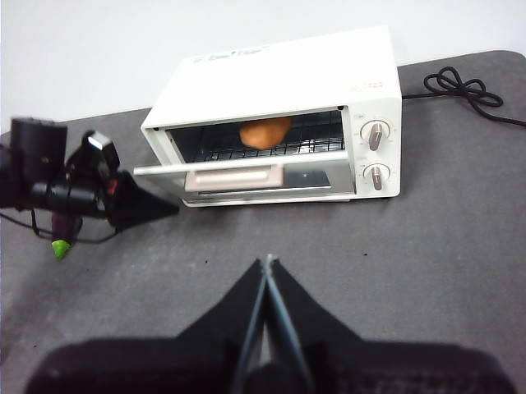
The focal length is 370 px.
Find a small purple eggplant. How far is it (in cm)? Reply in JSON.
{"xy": [60, 247], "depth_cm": 65.6}
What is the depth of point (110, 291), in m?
0.588
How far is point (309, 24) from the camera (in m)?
0.814
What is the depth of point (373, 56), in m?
0.524
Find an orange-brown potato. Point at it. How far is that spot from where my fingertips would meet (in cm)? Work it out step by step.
Where the fingertips would meet: pixel (269, 267), depth ≈ 13.4 cm
Orange-brown potato: pixel (265, 132), depth ≈ 53.1 cm
Forward = object depth - fingertip depth = 53.1 - 13.4 = 39.7 cm
Right of the fingertips ≈ -0.6 cm
Down from the fingertips ≈ -11.7 cm
Total distance = √(forward² + right² + down²) = √(39.7² + (-0.6)² + (-11.7)²) = 41.4 cm
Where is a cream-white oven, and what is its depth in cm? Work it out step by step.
Location: (279, 74)
Edges: (143, 133), (401, 110)
Size in pixels = √((401 - 143)² + (133 - 110)²) = 259 px
Physical size ≈ 35.3 cm
Depth = focal length × physical size / size in pixels = 370 × 35.3 / 259 = 50.4 cm
